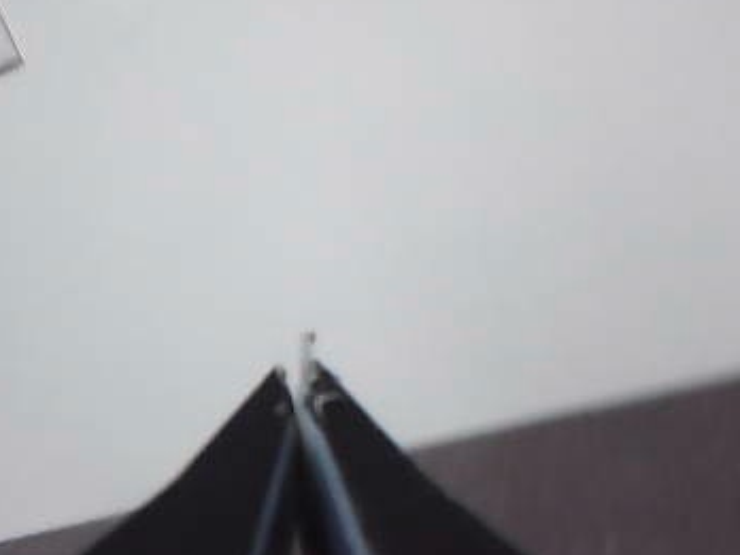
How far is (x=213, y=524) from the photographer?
3.51 inches

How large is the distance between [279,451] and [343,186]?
74.3cm

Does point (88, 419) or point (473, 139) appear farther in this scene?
point (88, 419)

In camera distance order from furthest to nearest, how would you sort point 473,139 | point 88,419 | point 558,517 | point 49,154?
point 88,419 → point 49,154 → point 473,139 → point 558,517

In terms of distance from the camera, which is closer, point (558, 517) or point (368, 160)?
point (558, 517)

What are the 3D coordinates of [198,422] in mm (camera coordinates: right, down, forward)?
(-172, 146, 968)

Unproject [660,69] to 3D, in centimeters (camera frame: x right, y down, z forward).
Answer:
(22.8, -16.5, 76.6)

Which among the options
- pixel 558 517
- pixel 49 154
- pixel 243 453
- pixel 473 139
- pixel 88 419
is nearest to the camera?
pixel 243 453

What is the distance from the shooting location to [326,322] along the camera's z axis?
0.899 m

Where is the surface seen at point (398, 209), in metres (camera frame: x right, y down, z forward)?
(0.025, -0.060, 0.846)

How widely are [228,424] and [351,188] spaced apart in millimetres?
742

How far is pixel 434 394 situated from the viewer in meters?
0.903

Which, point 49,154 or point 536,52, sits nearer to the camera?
point 536,52

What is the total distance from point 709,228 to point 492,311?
19.1 centimetres

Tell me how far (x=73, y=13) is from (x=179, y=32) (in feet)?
0.335

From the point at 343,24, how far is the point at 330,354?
30.8 centimetres

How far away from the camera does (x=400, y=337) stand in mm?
889

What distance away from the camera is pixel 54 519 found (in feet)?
3.439

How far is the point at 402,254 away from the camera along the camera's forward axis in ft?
2.821

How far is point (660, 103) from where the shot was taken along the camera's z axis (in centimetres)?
77.5

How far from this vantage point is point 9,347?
3.193 ft

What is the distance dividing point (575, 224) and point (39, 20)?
51.0cm

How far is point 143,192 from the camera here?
885 millimetres
